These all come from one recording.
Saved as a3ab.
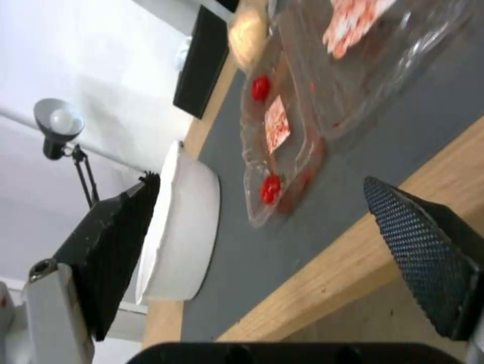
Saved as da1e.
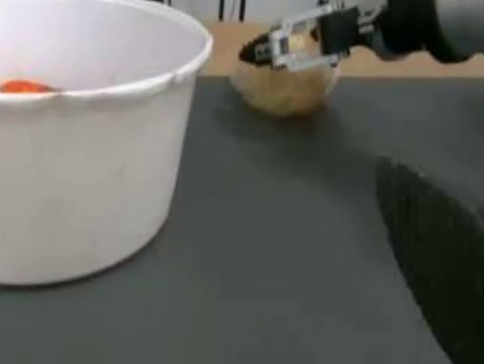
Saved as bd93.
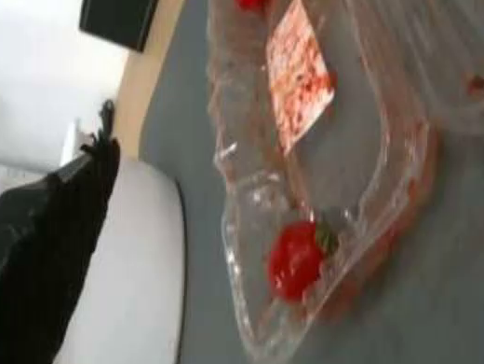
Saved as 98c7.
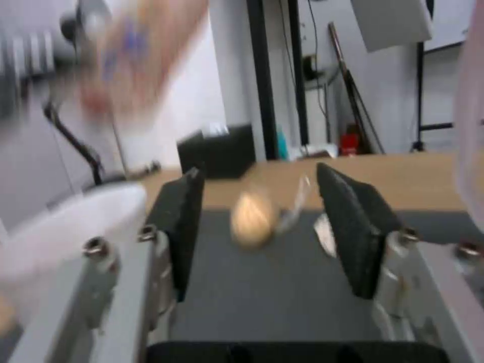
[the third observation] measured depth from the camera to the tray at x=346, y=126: 18.9 cm
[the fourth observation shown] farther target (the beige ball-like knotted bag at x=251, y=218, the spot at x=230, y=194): The spot at x=230, y=194
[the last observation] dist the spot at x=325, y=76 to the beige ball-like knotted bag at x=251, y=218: 161.0 cm
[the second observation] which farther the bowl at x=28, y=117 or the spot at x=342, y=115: The spot at x=342, y=115
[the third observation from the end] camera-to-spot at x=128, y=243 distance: 29.8 cm
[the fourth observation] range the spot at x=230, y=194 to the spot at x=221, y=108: 26.8 cm
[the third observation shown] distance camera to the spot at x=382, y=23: 16.7 cm
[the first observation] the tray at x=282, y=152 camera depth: 27.7 cm
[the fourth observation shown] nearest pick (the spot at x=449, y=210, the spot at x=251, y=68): The spot at x=449, y=210
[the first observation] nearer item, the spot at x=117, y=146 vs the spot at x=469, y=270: The spot at x=469, y=270
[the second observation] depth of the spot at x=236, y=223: 36.2 cm
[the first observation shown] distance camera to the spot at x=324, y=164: 22.5 cm
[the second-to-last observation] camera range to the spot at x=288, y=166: 21.3 cm
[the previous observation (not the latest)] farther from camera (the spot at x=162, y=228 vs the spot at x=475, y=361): The spot at x=162, y=228
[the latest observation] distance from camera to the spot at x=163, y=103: 87.8 cm
